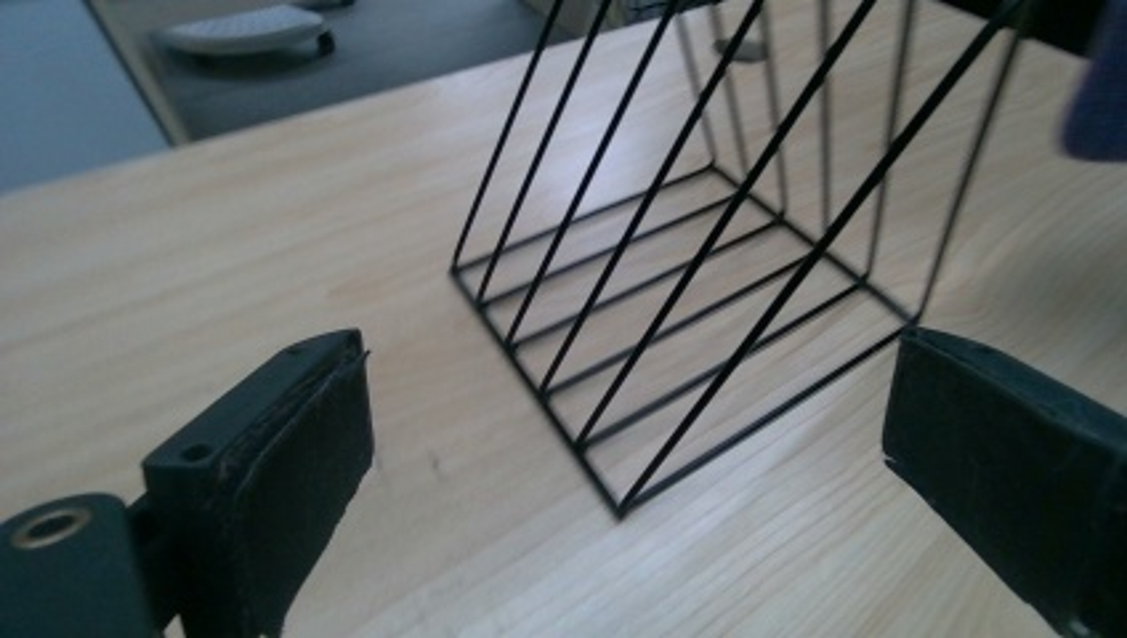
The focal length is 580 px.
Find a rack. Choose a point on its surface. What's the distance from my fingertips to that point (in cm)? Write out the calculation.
Where the fingertips would meet: at (613, 357), depth ~ 11.4 cm
Rack: at (687, 328), depth ~ 29.6 cm
Forward = object depth - fingertip depth = 29.6 - 11.4 = 18.2 cm
Right of the fingertips ~ 5.3 cm
Down from the fingertips ~ -0.3 cm
Total distance = sqrt(forward**2 + right**2 + down**2) = sqrt(18.2**2 + 5.3**2 + (-0.3)**2) = 19.0 cm
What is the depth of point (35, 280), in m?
0.307
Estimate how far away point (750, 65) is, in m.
0.478
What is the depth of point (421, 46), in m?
1.722
